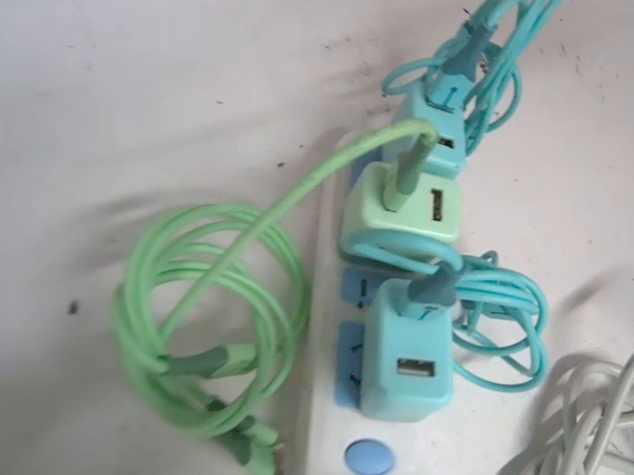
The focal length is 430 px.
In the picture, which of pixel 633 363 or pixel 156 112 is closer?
pixel 633 363

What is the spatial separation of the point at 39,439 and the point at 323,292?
12.0 cm

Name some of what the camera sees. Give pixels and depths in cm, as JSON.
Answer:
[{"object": "strip", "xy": [317, 422], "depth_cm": 15.7}, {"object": "mint plug", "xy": [399, 211], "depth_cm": 15.7}]

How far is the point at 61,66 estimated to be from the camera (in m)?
0.24

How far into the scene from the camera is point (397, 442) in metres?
0.16

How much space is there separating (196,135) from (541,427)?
23.5 cm

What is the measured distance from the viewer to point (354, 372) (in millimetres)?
164

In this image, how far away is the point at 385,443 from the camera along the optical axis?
0.16m

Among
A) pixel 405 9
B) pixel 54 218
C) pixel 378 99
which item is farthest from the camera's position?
pixel 405 9

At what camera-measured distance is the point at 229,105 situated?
0.838 ft

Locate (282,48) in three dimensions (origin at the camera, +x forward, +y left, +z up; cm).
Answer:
(28.4, 2.0, 11.1)

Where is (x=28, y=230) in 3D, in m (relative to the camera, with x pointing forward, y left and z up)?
(0.202, 0.126, 0.002)

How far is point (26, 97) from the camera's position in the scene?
23.0cm

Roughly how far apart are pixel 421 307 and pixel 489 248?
0.444ft

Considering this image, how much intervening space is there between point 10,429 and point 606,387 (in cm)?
28.9

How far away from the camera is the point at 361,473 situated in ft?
0.50

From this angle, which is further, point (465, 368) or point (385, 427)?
point (465, 368)

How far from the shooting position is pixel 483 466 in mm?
194
